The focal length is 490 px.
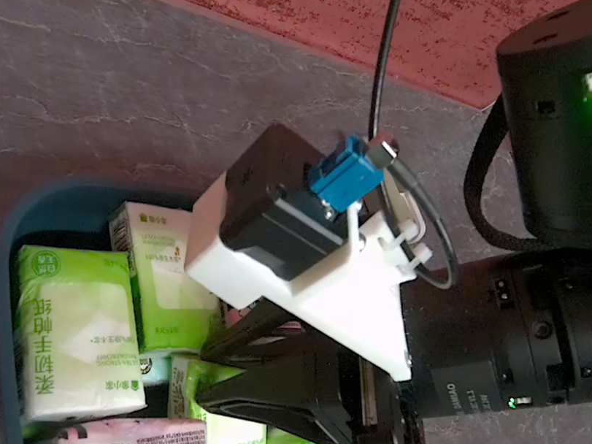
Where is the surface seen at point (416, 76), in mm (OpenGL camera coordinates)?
(155, 178, -736)

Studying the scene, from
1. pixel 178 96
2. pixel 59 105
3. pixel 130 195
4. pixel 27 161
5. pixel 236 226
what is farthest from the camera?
pixel 178 96

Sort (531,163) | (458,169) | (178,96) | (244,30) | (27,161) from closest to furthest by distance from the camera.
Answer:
(531,163)
(27,161)
(178,96)
(244,30)
(458,169)

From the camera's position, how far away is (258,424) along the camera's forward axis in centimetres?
25.8

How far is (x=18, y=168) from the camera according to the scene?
284 millimetres

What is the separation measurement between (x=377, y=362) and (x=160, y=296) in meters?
0.111

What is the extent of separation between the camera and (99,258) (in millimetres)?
224

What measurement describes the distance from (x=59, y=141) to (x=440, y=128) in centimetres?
50.2

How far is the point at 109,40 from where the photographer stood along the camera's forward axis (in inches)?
15.06

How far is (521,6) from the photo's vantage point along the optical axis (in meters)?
0.689

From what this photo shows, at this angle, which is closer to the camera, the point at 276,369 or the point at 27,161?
the point at 276,369

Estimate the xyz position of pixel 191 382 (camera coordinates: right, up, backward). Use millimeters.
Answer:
(-53, -76, -236)

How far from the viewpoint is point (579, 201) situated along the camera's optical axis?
0.166 meters

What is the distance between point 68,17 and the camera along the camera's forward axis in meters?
0.367

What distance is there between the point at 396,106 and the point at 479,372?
0.486 meters

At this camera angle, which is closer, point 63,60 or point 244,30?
point 63,60

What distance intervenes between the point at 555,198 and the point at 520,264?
0.141 feet

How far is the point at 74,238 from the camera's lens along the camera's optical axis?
251 mm

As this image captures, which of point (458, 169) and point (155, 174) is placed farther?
point (458, 169)

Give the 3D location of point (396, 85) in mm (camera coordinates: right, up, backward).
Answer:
(117, 153, -669)

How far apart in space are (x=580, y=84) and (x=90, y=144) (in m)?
0.277

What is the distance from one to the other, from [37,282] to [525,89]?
193 millimetres

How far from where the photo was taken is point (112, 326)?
0.700 feet
